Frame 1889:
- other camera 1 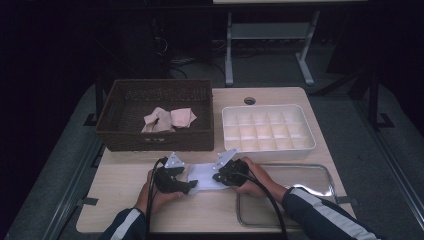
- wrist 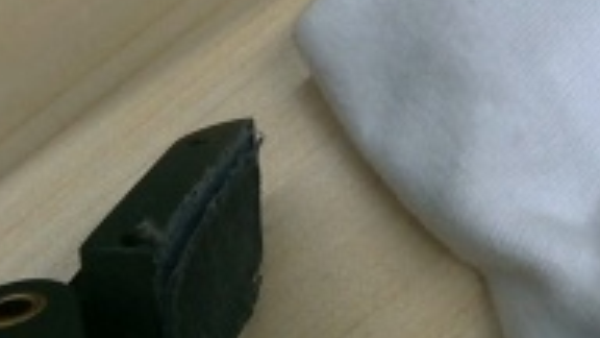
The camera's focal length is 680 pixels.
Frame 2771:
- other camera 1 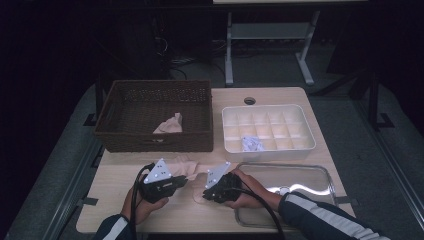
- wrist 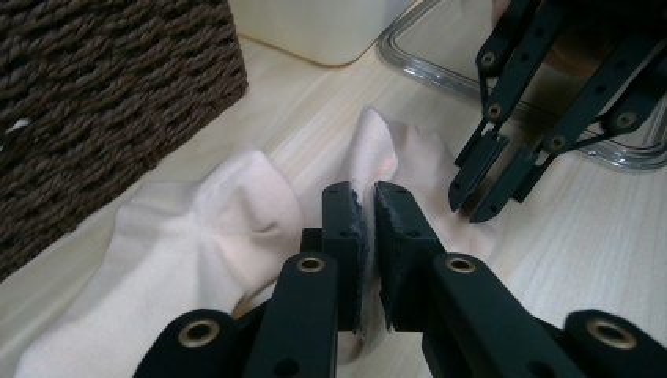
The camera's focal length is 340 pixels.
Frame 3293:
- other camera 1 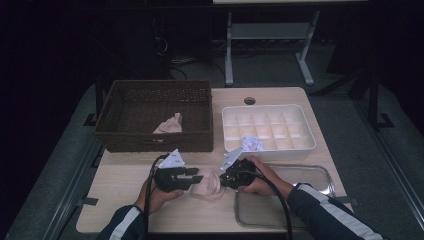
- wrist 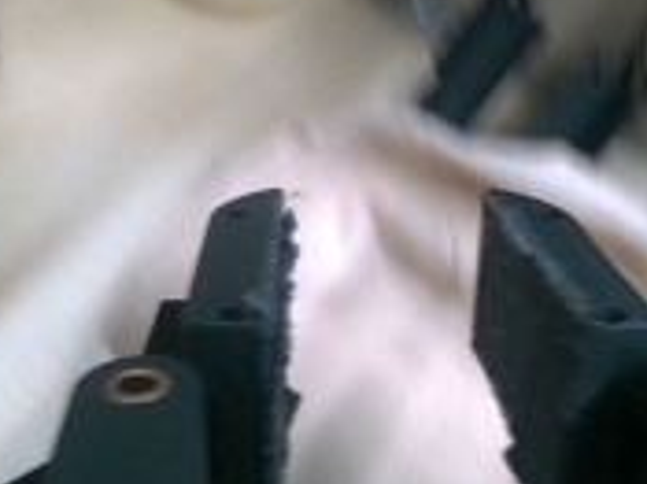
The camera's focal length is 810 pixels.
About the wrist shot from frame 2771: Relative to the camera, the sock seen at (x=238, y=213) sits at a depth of 16 cm.
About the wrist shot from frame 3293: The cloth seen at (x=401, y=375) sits 13 cm from the camera.
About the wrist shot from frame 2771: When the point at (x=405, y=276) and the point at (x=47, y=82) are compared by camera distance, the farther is the point at (x=47, y=82).
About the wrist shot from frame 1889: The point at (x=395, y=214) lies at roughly 11 cm from the camera.
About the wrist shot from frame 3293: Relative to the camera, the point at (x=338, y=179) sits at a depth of 16 cm.
